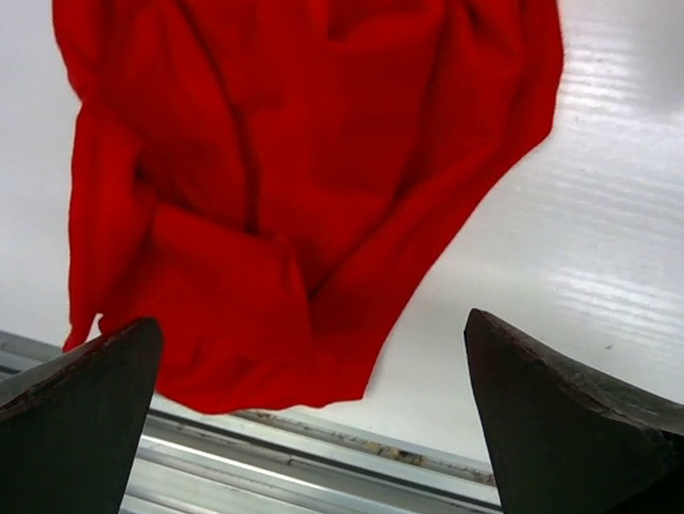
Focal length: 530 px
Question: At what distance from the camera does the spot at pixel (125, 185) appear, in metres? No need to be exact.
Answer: approximately 0.25 metres

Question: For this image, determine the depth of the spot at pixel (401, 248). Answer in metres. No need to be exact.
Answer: approximately 0.26 metres

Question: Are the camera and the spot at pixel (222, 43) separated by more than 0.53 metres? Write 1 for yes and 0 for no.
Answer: 0

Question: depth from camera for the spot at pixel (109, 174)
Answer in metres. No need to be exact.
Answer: approximately 0.25 metres

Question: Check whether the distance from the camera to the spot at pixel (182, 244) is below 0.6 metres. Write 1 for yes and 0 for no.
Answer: 1

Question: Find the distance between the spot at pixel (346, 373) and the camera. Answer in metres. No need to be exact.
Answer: approximately 0.27 metres

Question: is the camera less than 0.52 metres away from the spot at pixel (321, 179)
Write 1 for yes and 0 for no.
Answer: 1

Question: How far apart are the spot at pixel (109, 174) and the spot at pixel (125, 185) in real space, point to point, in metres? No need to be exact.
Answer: approximately 0.01 metres

